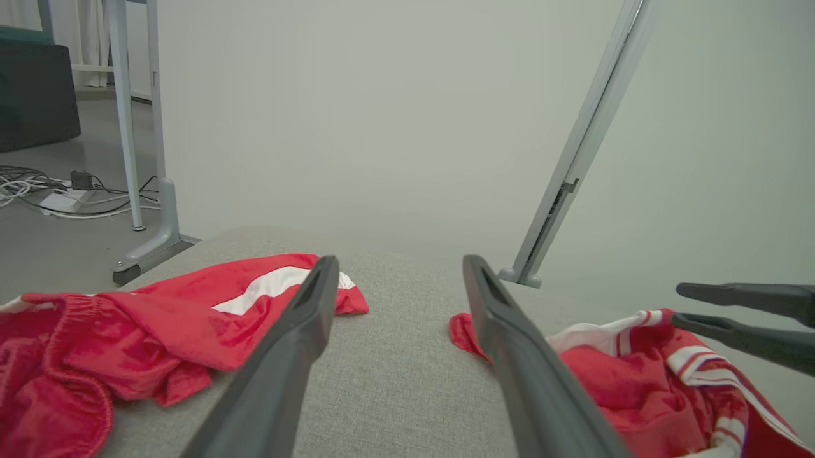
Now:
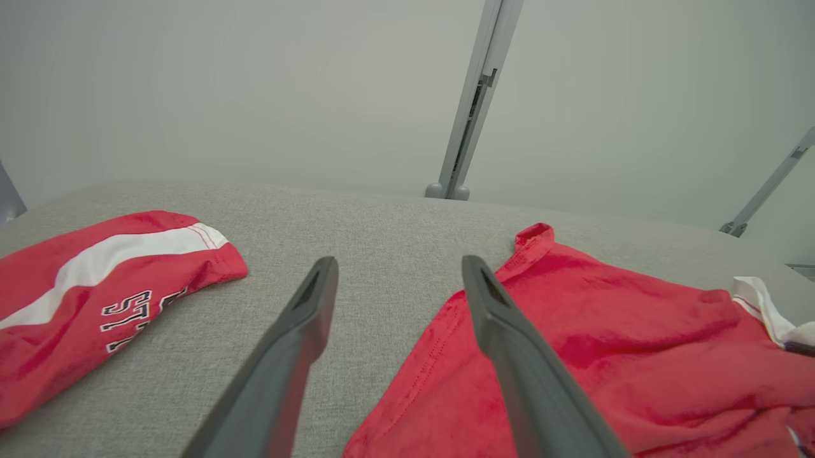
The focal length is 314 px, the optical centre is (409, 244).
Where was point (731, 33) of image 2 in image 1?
out of view
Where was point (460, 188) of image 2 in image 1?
[532, 277]
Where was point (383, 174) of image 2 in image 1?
[462, 253]
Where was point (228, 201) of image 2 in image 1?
[351, 255]
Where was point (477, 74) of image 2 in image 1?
[560, 180]
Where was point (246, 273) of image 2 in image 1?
[367, 311]
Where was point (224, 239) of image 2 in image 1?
[352, 283]
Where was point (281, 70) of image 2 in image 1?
[397, 161]
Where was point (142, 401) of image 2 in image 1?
hidden
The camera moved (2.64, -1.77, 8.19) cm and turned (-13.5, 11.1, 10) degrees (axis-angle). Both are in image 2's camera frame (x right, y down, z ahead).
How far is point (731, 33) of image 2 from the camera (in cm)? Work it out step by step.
Same point in image 1: out of view, so can't triangulate
Estimated depth ≈ 63.4 cm
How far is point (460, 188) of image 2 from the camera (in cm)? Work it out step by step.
Same point in image 1: (532, 277)
Lens distortion: small
Corrected for the turn = (532, 277) rotated by (13.5, -11.1, -10) degrees = (464, 187)
Disparity in x = 464 - 460 = 4 px, too small to triangulate
Estimated depth ≈ 78.5 cm
